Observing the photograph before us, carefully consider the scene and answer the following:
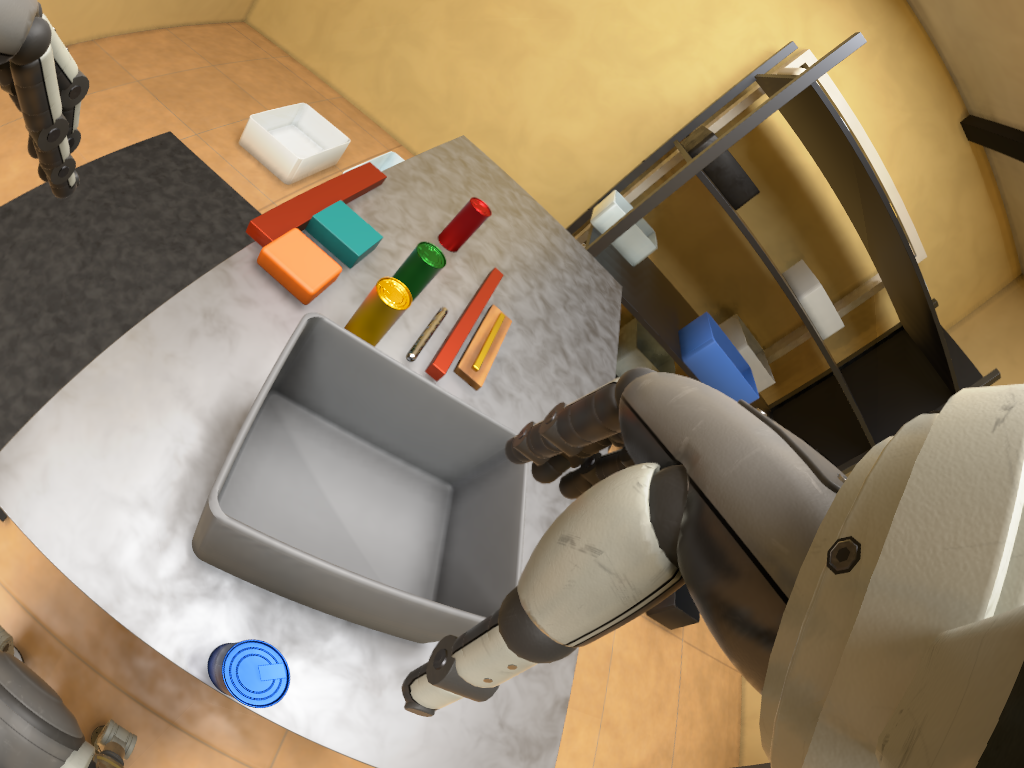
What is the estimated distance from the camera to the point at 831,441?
2618mm

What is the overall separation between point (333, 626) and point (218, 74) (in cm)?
301.8

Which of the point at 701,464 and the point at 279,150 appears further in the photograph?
the point at 279,150

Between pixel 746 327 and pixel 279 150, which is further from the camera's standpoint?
pixel 746 327

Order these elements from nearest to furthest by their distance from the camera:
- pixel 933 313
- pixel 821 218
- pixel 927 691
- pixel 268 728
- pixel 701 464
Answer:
pixel 927 691 < pixel 701 464 < pixel 268 728 < pixel 933 313 < pixel 821 218

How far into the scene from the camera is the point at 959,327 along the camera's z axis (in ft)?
8.128

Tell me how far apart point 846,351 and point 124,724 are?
4.405 meters

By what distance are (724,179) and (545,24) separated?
1429 millimetres

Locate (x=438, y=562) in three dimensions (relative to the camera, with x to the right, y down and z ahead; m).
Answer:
(-0.104, 0.251, 0.618)

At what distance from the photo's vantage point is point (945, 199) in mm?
2063

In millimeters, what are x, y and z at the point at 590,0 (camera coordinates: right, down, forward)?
(463, -2262, 2069)

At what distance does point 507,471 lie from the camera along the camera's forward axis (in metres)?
0.611

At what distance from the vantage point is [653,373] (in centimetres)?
11.1

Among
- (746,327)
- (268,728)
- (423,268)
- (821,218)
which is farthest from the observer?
(746,327)

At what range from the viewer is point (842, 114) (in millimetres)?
1965

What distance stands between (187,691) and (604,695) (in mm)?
1594

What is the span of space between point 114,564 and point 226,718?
0.869 meters

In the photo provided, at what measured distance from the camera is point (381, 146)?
271.4 centimetres

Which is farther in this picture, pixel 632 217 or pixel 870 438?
pixel 870 438

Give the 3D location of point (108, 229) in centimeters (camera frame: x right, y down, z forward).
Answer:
(-145.3, -55.6, 116.6)

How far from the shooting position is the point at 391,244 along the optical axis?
93.2 cm

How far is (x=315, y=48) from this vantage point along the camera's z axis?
2519mm

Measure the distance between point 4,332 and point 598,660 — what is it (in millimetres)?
2503
